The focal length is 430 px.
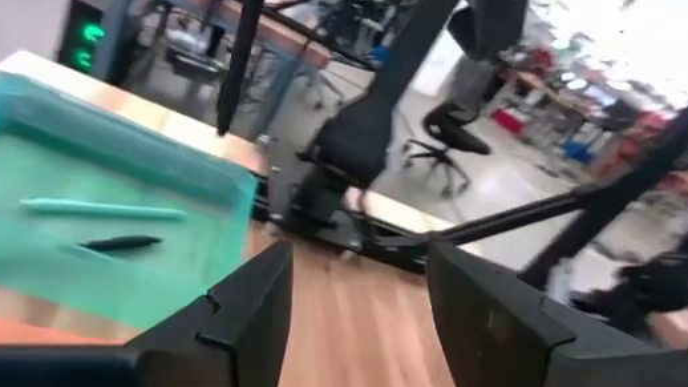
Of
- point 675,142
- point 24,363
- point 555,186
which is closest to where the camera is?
point 24,363

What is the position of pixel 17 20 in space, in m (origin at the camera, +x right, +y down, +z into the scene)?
(-1.693, -0.896, 2.136)

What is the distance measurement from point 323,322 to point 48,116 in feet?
1.126

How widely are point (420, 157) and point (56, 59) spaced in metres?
2.563

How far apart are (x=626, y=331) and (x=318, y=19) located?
134.5 cm

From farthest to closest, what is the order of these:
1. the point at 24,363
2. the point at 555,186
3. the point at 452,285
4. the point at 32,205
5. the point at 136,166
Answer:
the point at 555,186 > the point at 136,166 > the point at 32,205 > the point at 452,285 > the point at 24,363

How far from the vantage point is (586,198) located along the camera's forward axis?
57.6cm

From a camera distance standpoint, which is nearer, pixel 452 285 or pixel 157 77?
pixel 452 285

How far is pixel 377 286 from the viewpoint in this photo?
53.4cm

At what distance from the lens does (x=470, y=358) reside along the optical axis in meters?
0.085

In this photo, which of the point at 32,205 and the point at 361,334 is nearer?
the point at 32,205

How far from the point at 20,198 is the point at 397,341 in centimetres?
38.8

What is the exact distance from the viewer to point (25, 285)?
11.76 inches

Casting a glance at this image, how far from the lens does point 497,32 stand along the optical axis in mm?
227

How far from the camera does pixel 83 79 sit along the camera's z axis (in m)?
0.548

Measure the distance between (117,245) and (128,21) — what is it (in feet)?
4.086

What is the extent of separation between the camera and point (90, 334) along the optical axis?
30.5cm

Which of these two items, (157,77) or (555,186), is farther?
(555,186)

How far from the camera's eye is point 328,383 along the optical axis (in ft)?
1.250

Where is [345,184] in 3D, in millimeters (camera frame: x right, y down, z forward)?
(2, -11, 513)

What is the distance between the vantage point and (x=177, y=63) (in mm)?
2409

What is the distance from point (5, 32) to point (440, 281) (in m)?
2.643

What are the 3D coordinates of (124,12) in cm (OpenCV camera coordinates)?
(-67.9, -55.7, 128.6)
